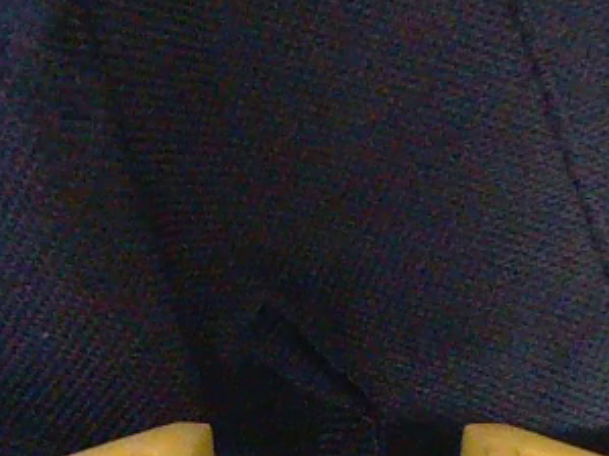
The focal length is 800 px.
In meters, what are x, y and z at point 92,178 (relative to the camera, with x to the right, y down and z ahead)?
(-0.024, -0.006, 0.092)

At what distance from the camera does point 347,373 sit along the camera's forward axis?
4.10 inches

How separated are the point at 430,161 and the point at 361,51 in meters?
0.02

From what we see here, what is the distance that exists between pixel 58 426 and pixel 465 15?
0.226ft

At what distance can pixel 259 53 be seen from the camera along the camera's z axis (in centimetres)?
9.2

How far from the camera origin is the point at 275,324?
10.4cm

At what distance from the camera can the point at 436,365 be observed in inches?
4.06

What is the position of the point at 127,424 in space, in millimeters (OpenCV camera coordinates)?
(-22, 24, 100)

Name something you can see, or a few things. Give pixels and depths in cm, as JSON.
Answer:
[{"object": "black fabric", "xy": [326, 41], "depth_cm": 9.2}]

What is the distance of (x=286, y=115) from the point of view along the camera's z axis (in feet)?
0.31

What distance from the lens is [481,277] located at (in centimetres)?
9.9

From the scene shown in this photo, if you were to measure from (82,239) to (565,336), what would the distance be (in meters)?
0.06

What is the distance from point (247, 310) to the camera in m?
0.10

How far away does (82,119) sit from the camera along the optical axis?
0.09 metres

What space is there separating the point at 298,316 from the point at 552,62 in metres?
0.04
